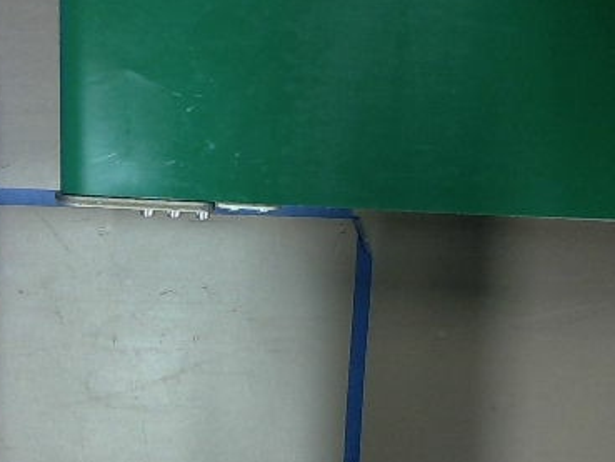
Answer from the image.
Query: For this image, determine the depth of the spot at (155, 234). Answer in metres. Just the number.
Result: 0.466
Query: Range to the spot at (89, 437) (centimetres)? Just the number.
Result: 48.3
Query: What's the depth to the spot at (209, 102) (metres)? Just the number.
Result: 0.386
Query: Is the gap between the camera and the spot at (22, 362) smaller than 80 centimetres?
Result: Yep.
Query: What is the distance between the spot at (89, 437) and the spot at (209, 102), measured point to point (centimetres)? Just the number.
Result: 23.5
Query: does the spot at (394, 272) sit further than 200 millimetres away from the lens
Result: Yep.
